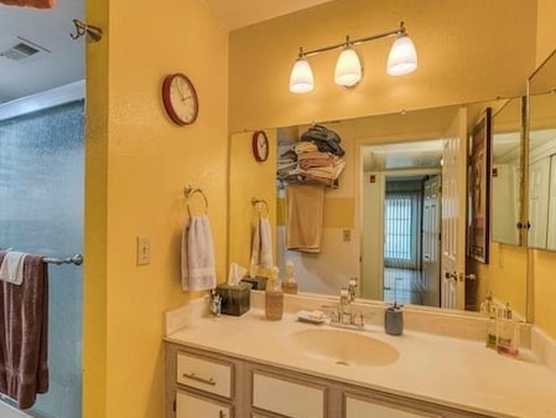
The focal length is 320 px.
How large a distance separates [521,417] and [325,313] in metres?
0.82

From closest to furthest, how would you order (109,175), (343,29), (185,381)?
(109,175) → (185,381) → (343,29)

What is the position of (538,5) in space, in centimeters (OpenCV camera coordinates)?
(101, -80, 136)

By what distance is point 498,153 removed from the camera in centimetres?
143

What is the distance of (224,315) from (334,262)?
633 millimetres

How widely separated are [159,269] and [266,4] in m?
1.43

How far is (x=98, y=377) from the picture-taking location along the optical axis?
1121mm

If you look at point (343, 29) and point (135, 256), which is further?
point (343, 29)

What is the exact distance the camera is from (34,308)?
1.36 meters

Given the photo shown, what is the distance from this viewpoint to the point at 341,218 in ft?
5.57

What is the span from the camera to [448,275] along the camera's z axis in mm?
1529

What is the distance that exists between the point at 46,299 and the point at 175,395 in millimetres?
735

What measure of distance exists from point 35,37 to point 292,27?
1.34 metres

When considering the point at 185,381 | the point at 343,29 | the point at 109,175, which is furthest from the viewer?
the point at 343,29

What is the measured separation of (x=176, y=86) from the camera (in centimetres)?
140

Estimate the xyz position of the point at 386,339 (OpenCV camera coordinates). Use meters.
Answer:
(0.45, 0.55, 1.42)

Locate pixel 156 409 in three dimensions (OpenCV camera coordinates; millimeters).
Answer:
(-521, 851, 1331)

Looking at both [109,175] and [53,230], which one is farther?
[53,230]

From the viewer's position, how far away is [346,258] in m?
1.68

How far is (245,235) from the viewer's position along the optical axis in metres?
1.84

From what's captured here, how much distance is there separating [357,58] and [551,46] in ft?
2.27

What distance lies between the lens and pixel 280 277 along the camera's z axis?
69.5 inches

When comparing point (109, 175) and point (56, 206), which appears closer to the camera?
point (109, 175)
